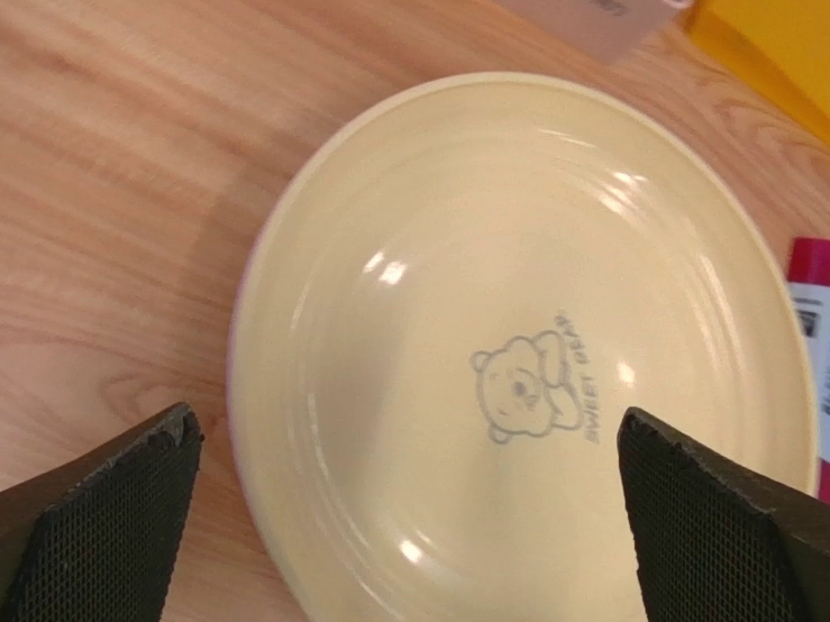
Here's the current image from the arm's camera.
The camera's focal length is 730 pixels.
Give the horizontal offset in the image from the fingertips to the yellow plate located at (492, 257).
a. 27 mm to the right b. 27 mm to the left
a
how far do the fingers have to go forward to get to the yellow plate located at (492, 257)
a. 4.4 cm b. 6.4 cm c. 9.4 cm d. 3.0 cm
c
